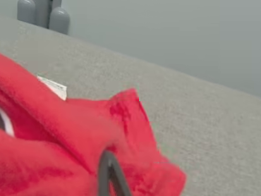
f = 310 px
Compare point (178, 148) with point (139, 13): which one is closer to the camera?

point (178, 148)

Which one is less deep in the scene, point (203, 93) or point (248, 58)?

point (203, 93)

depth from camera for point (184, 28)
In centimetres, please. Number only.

59.5

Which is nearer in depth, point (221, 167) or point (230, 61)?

point (221, 167)

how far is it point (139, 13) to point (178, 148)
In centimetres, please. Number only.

41.1

